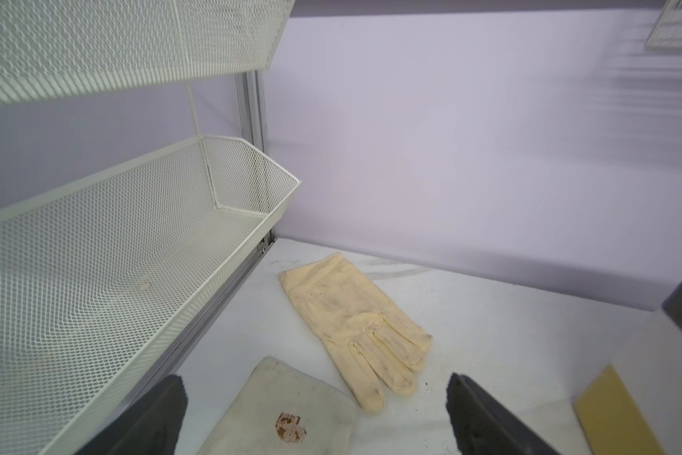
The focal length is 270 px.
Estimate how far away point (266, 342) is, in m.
0.376
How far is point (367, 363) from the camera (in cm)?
34.0
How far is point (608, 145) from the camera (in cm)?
36.2
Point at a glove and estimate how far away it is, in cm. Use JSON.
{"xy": [375, 342], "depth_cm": 36.7}
